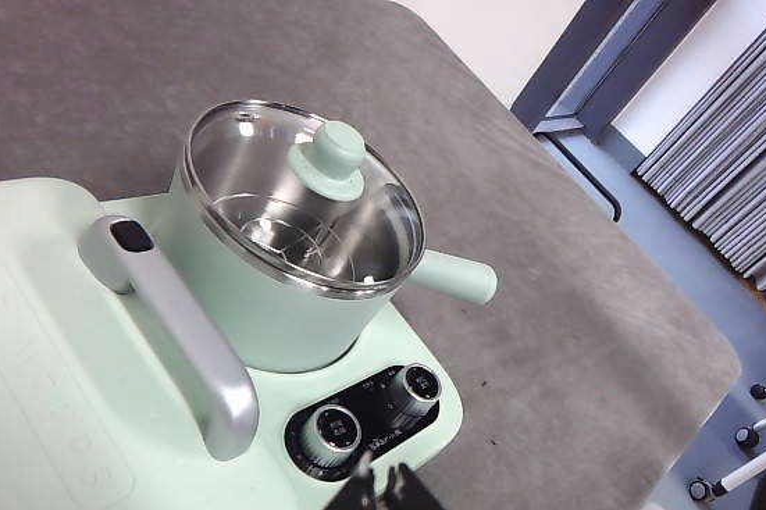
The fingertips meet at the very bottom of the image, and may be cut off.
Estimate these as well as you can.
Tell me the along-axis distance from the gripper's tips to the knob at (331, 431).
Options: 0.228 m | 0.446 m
0.228 m

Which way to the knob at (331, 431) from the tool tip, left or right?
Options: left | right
left

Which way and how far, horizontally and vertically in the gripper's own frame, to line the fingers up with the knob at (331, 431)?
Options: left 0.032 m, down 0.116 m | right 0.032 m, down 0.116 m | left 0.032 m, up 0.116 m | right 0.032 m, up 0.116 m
left 0.032 m, down 0.116 m

